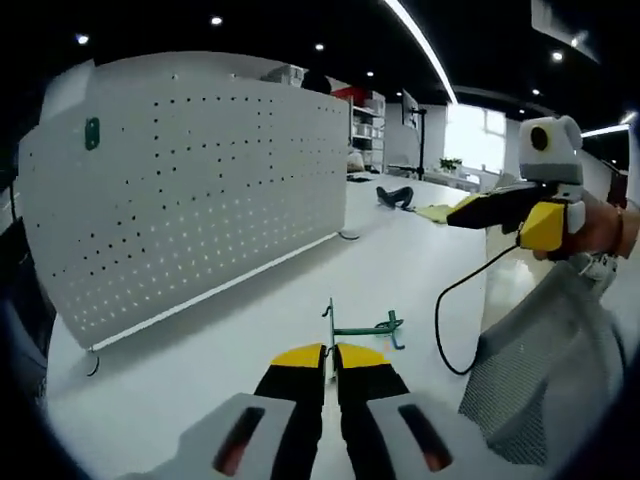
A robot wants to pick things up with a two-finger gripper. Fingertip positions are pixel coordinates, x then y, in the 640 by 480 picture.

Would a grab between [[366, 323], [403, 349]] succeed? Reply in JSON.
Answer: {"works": true}

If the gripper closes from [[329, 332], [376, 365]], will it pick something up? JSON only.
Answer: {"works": false, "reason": "off_balance"}

